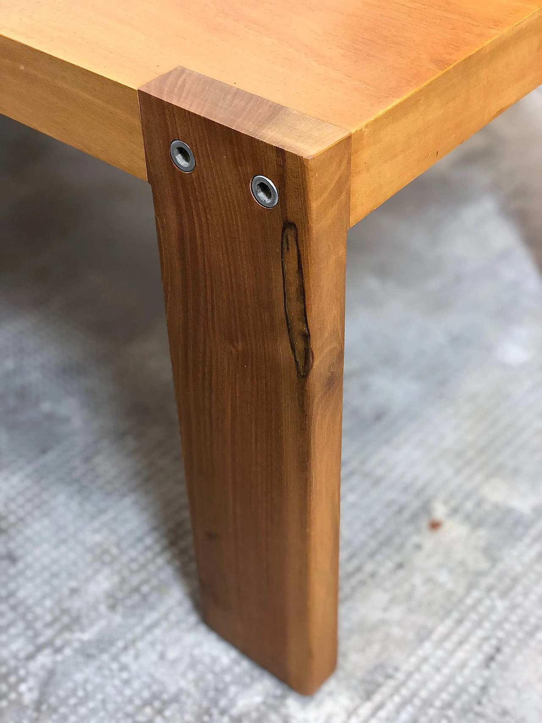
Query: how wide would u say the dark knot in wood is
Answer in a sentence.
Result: It's about 0.010 m across.
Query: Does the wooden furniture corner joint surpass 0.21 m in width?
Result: no
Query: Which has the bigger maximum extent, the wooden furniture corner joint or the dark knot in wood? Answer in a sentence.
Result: The wooden furniture corner joint is physically larger.
